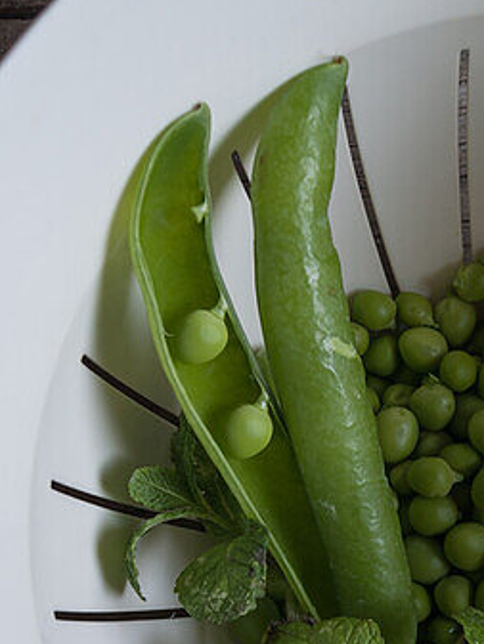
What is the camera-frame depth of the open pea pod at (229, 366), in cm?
55.6
